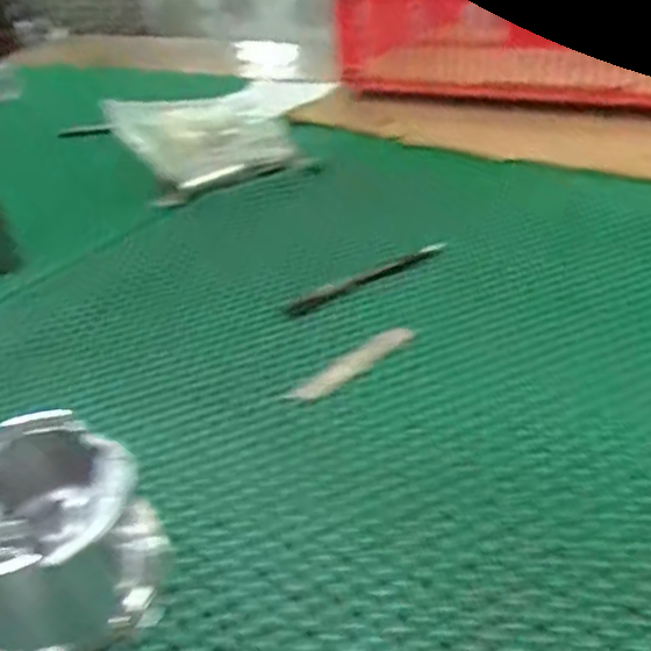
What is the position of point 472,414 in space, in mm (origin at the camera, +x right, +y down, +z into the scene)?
(92, 55, 426)

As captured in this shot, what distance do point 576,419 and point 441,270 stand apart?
197 mm

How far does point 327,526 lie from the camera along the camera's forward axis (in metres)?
0.366

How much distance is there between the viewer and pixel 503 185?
722 mm

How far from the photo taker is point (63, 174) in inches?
49.05

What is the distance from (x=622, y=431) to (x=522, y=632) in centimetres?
14.7

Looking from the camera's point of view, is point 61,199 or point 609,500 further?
point 61,199

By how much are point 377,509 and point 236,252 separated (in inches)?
16.10

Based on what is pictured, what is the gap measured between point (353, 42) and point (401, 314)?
0.566 meters

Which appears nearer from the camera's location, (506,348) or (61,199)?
(506,348)

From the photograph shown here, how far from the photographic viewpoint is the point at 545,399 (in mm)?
429

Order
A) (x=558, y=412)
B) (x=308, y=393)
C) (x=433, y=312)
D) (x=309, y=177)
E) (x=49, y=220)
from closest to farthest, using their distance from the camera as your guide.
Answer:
1. (x=558, y=412)
2. (x=308, y=393)
3. (x=433, y=312)
4. (x=309, y=177)
5. (x=49, y=220)

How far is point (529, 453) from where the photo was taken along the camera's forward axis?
394 mm

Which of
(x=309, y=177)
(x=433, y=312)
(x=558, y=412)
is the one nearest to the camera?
(x=558, y=412)

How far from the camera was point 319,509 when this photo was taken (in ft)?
1.233

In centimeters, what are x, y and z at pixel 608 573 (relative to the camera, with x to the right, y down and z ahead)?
(13.4, 11.7, 32.3)

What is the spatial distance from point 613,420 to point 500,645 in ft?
0.540

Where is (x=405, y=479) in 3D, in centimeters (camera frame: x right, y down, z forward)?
(4.5, 8.8, 38.9)

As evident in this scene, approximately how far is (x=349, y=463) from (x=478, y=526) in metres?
0.085

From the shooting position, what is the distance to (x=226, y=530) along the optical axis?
1.215 ft

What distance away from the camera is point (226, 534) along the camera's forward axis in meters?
0.367

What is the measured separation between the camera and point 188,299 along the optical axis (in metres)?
0.701

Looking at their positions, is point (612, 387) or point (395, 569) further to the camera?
point (612, 387)
